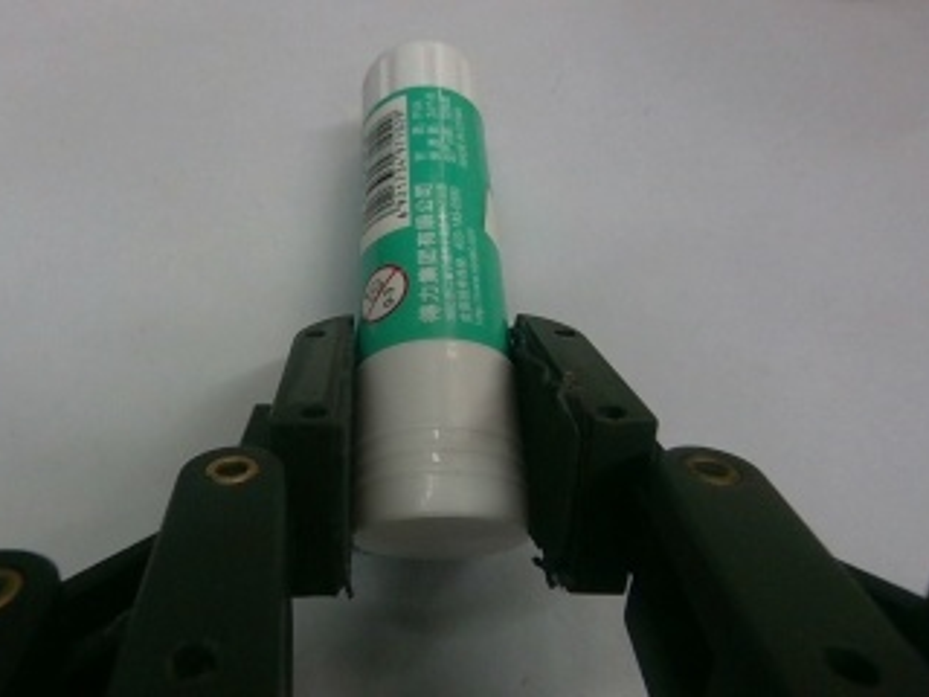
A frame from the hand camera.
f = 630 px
### What's the distance from my viewpoint to the glue stick (mm)?
74mm

### Would you mind estimating how wide the glue stick is (mm)?
19mm

